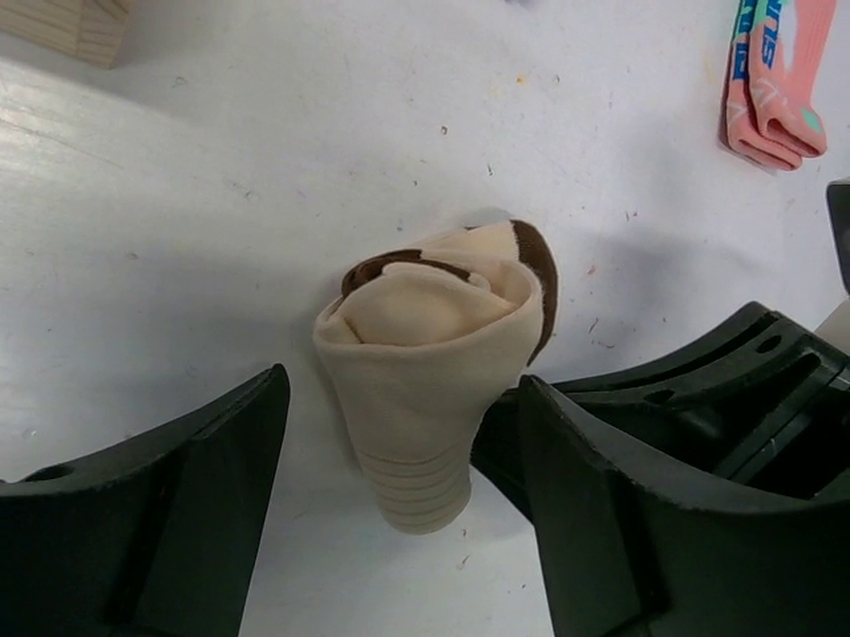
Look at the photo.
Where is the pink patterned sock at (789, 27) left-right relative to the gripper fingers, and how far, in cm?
20.6 cm right.
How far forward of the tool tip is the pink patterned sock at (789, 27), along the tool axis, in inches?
Approximately 9.0 in.
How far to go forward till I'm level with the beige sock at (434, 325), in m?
Approximately 0.011 m.
